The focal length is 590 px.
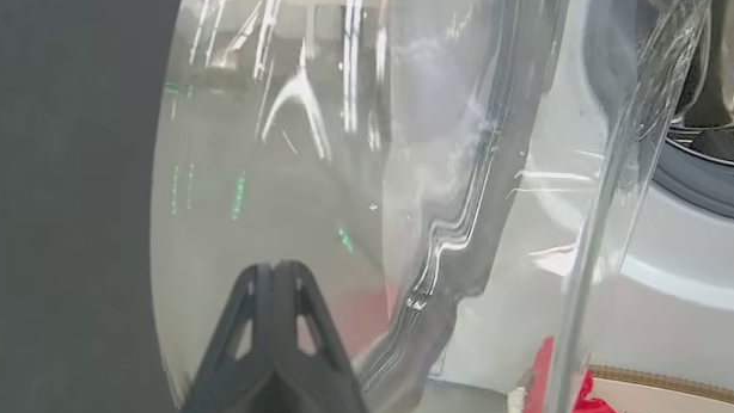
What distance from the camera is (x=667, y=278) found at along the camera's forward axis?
0.54 metres

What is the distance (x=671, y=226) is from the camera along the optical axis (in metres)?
0.52

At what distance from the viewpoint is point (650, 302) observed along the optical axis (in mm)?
540

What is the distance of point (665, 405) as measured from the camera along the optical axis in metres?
0.57

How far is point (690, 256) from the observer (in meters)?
0.53
